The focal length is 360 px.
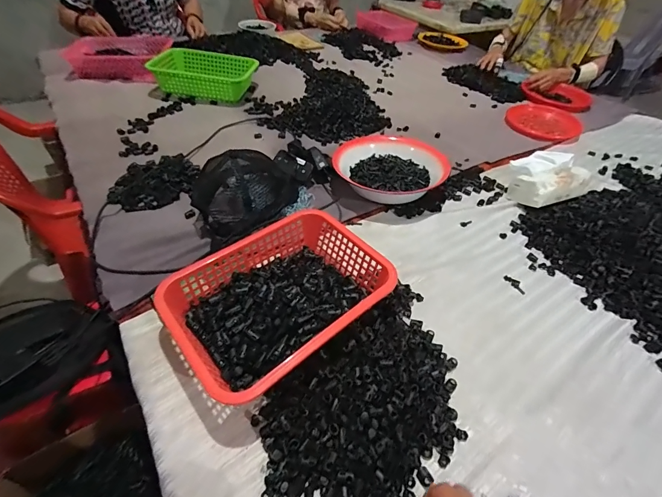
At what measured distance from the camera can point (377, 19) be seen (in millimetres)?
1734

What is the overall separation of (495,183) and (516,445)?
1.970 ft

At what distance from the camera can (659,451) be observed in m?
0.460

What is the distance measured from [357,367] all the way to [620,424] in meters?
0.360

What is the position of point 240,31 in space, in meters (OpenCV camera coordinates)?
(-0.359, -0.866, 1.405)

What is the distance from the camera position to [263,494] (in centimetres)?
39.7

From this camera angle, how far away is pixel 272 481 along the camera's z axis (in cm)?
40.3

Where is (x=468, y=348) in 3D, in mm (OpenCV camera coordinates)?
(210, 152, 543)

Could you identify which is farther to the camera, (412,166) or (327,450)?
(412,166)

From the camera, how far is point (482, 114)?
1.163 metres

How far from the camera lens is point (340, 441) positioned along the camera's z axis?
1.365 ft

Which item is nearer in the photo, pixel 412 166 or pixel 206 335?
pixel 206 335

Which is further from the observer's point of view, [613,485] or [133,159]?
[133,159]

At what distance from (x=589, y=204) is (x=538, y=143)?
1.185ft

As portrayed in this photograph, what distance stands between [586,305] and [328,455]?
51.3 centimetres

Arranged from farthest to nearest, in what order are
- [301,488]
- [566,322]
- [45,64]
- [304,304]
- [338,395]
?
[45,64], [566,322], [304,304], [338,395], [301,488]

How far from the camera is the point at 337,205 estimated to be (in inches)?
29.27

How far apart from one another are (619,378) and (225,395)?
555mm

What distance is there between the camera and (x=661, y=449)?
461 millimetres

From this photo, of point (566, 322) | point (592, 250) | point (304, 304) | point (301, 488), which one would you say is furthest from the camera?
point (592, 250)

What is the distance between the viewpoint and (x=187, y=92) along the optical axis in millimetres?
1051

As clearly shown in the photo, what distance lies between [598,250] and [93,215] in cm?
94.1

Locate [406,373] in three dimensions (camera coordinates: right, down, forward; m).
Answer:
(0.099, 0.163, 0.469)
